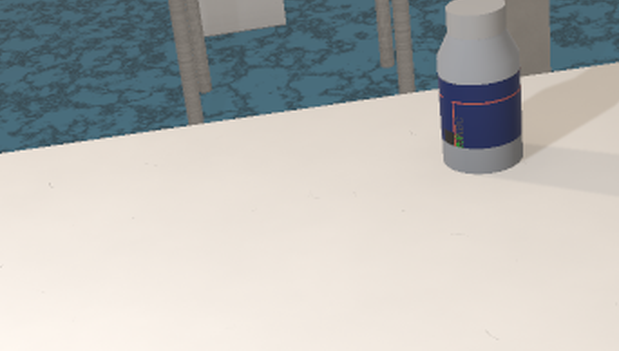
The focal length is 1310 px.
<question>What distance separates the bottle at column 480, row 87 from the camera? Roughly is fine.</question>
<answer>694 millimeters</answer>
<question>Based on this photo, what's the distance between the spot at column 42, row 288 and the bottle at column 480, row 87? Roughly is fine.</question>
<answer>248 millimeters</answer>
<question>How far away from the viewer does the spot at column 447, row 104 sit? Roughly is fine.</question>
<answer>708 millimeters</answer>
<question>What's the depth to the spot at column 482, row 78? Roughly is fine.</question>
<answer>692 millimeters</answer>
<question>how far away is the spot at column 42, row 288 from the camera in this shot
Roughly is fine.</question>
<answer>657 millimeters</answer>
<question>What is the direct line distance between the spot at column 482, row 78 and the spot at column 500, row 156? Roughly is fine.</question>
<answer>47 millimeters</answer>
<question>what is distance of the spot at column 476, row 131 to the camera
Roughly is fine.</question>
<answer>706 millimeters</answer>
